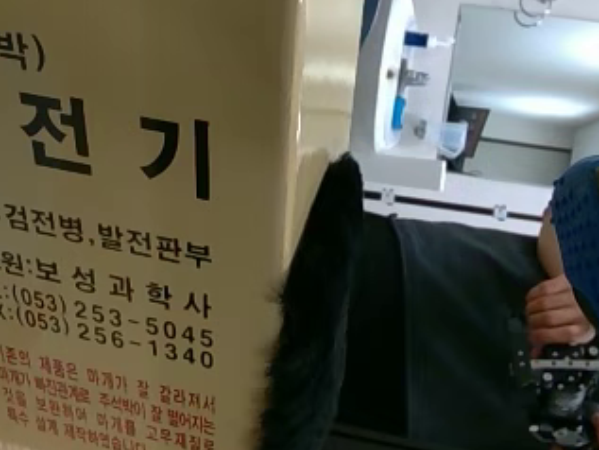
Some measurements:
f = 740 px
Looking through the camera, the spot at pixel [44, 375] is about 21.8cm away.
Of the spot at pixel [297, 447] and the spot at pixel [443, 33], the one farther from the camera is the spot at pixel [443, 33].
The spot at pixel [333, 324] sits 19.9cm from the camera.
